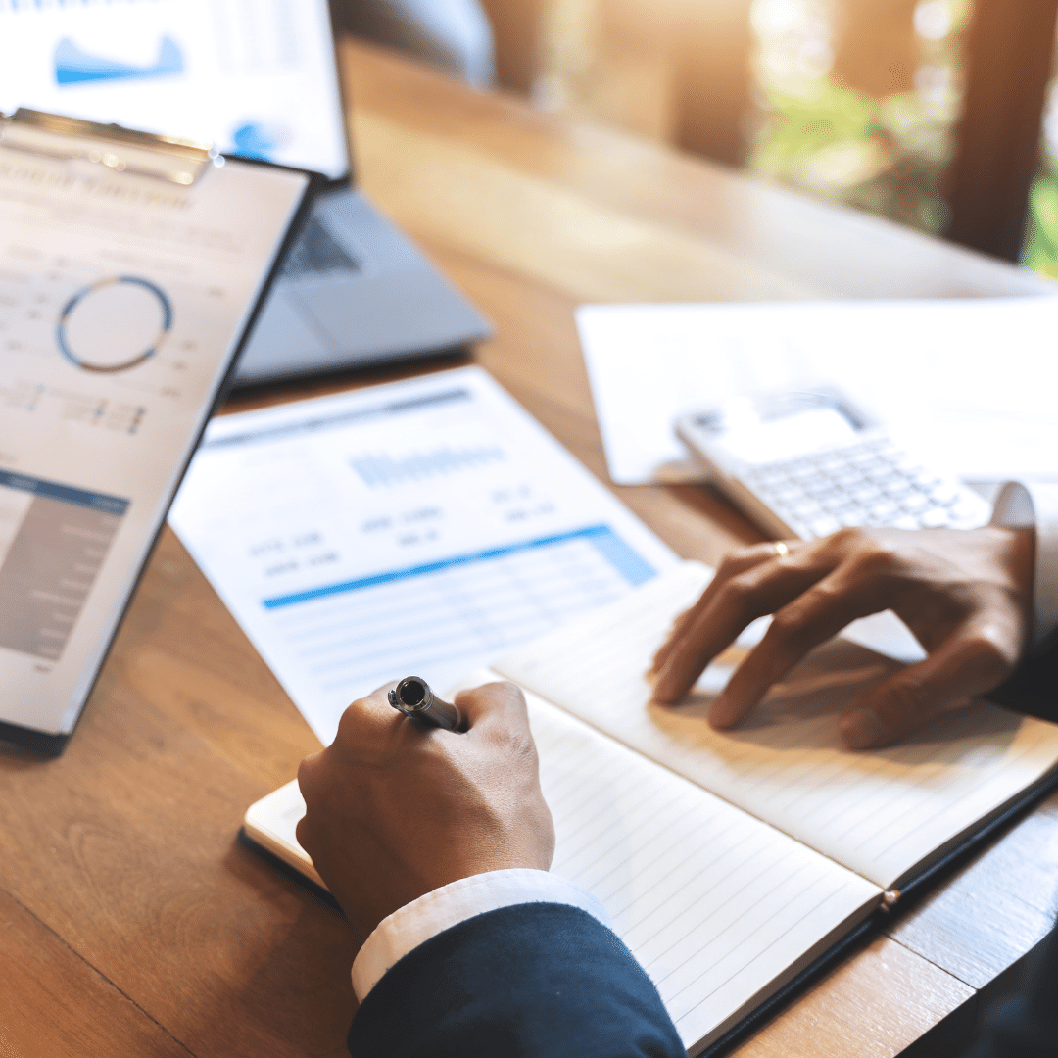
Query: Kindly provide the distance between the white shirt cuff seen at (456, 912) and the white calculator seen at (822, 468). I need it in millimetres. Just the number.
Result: 346
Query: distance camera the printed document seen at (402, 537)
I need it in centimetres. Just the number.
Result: 82.9
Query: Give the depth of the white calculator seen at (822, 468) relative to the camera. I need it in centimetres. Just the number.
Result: 83.3
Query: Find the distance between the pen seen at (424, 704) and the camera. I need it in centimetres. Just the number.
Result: 60.7
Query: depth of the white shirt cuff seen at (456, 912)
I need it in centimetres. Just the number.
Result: 57.2
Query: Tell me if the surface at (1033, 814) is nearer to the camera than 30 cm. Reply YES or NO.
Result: NO
